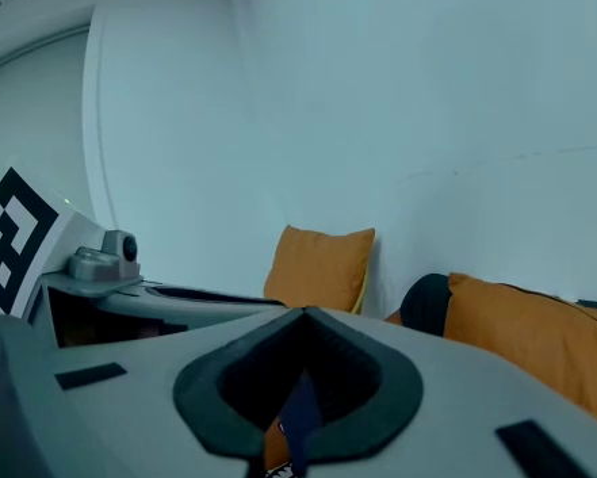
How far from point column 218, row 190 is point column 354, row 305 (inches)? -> 37.6 inches
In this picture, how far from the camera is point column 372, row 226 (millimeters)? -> 688 millimeters
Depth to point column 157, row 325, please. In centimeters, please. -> 9.2 centimeters
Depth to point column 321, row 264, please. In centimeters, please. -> 72.9 centimeters
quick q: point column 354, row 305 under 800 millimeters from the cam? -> Yes
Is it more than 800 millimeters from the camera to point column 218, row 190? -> Yes
